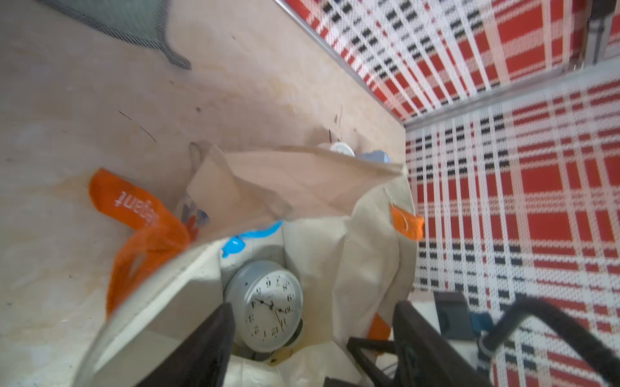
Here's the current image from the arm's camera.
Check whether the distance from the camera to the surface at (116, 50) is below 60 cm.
yep
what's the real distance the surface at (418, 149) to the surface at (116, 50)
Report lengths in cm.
85.3 cm
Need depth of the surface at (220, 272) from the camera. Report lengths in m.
0.305 m
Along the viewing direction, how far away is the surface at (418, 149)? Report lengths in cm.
82.8 cm
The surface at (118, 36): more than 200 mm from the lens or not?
yep
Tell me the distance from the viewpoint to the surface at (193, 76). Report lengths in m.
0.319 m
